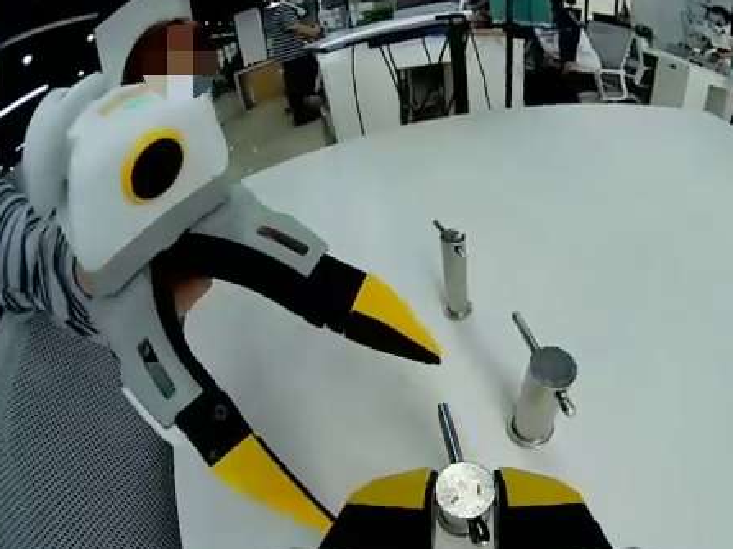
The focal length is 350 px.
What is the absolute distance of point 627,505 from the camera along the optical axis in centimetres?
10.6

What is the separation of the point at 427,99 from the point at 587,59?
3.838 feet

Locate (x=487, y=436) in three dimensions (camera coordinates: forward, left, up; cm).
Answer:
(15.8, -6.1, -8.4)

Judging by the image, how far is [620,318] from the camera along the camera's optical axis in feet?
0.609

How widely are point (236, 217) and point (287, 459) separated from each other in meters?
0.133

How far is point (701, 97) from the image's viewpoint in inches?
67.20

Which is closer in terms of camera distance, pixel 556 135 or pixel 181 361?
pixel 181 361

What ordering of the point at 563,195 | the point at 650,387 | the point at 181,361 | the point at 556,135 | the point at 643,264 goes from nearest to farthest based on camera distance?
the point at 181,361 < the point at 650,387 < the point at 643,264 < the point at 563,195 < the point at 556,135

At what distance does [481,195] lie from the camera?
321 mm

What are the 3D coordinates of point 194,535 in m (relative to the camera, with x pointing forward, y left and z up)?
(0.150, 0.119, -0.149)

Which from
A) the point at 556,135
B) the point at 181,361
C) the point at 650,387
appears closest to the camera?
the point at 181,361

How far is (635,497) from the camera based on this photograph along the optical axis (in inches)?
4.20

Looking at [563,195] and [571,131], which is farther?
[571,131]

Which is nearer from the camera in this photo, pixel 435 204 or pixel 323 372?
pixel 323 372

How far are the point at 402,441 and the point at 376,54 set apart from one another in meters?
2.000

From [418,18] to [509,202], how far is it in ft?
1.271

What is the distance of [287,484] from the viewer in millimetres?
98

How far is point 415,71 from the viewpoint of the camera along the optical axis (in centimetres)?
211.7

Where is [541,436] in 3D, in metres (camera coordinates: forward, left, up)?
(0.143, -0.085, -0.080)

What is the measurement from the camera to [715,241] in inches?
8.26

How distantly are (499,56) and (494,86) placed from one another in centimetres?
19.3

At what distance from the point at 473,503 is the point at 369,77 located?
6.709 feet

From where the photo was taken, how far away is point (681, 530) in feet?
0.266
